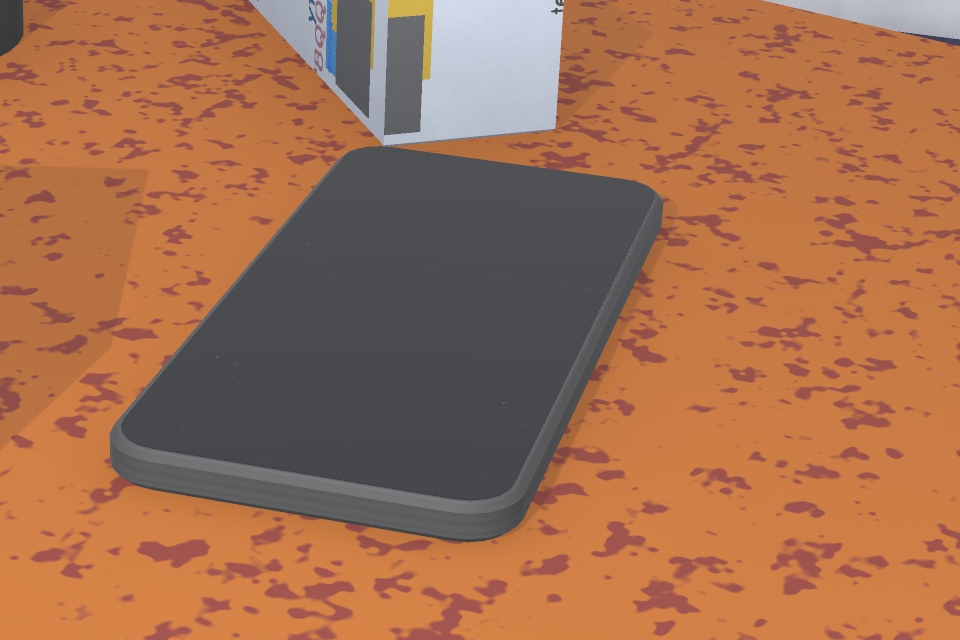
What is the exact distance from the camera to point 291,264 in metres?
0.49

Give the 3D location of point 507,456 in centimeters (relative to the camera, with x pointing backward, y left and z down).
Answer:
(-42.5, -0.5, 2.4)

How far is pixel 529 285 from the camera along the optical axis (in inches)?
19.34

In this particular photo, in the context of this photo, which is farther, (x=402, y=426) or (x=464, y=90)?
(x=464, y=90)

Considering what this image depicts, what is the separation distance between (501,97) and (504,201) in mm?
60

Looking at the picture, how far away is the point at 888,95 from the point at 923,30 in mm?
2629

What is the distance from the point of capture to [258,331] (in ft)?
1.53

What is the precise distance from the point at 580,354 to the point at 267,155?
0.14 metres

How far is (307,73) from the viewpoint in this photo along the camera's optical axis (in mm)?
623

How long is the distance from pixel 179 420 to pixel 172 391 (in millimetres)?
11

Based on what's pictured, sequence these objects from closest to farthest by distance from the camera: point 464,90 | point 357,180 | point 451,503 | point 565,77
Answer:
point 451,503 → point 357,180 → point 464,90 → point 565,77

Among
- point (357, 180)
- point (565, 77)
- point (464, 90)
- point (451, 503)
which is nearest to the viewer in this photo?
point (451, 503)

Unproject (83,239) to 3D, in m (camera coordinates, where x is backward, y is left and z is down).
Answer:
(-0.521, 0.086, -0.017)

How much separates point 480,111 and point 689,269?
8.6 cm

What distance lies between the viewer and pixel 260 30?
25.69 inches

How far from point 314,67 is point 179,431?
21.3 centimetres

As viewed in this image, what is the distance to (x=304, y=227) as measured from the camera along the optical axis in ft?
1.68

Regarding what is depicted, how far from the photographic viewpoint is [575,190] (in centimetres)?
53.9

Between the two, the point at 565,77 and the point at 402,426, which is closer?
the point at 402,426

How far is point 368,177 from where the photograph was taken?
54.0 centimetres

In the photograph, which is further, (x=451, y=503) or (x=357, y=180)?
(x=357, y=180)

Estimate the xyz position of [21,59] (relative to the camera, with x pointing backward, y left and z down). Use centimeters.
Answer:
(-62.2, 11.8, -6.7)

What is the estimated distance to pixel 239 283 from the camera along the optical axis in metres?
0.48
